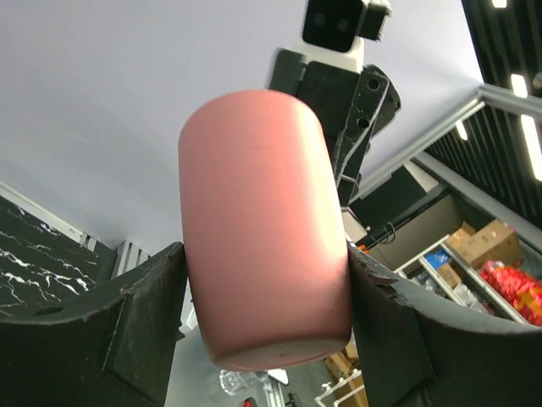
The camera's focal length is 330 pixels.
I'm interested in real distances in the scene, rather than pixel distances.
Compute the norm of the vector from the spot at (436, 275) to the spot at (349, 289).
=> around 4.315 meters
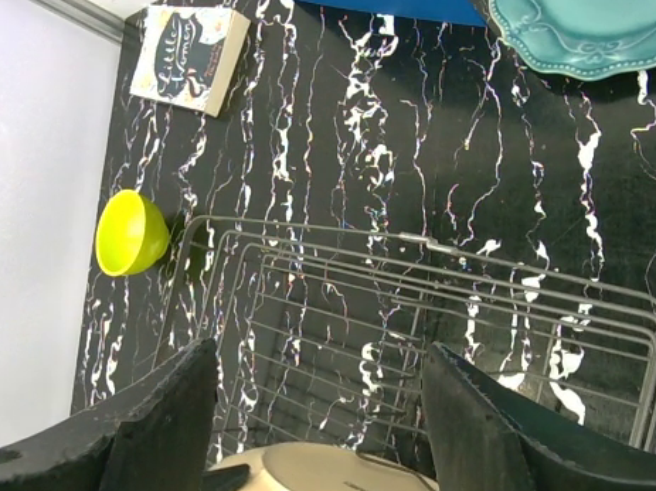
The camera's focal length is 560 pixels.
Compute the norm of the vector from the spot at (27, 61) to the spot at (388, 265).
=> around 0.653 meters
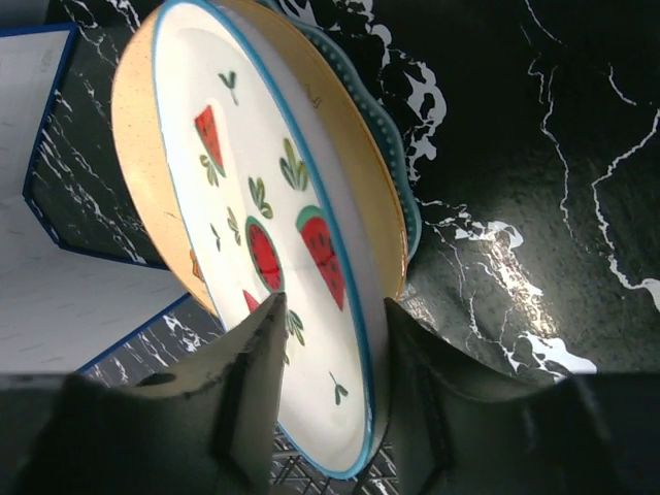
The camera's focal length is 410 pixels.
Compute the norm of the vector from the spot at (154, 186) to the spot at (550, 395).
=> around 0.278 meters
